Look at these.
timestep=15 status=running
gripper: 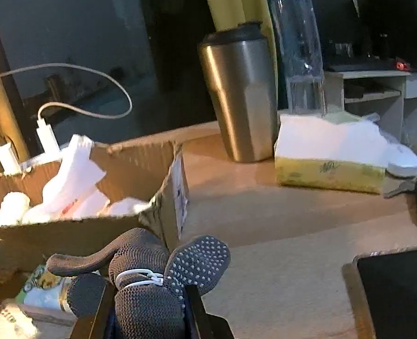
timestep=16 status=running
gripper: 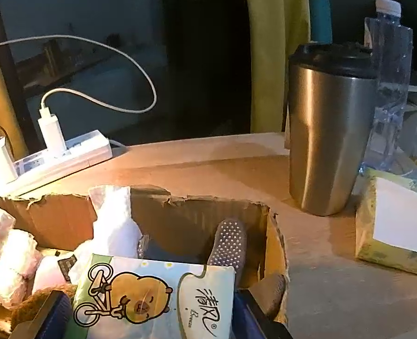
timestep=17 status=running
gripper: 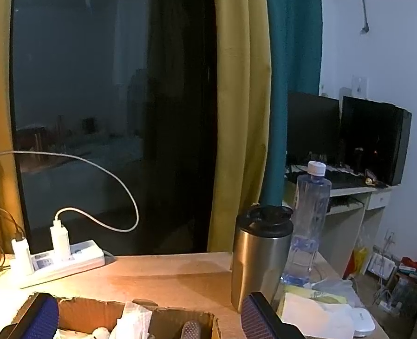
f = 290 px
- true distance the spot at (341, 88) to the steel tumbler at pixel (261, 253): 1855 mm
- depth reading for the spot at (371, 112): 1519 mm
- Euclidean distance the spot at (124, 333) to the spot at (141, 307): 41 mm
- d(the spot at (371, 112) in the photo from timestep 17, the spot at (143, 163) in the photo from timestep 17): 1380 mm
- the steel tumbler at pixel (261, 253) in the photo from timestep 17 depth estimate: 383 mm
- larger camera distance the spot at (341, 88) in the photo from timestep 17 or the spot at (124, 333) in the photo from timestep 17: the spot at (341, 88) in the photo from timestep 17
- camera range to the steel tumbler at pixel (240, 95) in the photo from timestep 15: 326 mm
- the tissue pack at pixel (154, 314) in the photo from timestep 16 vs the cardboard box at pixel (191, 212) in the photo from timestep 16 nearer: the tissue pack
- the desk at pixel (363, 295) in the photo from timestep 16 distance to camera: 205 mm
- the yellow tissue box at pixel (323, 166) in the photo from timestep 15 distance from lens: 268 mm
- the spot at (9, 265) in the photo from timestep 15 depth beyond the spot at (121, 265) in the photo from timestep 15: 81 mm
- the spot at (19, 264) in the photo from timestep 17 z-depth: 404 mm
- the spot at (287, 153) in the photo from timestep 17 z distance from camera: 1435 mm
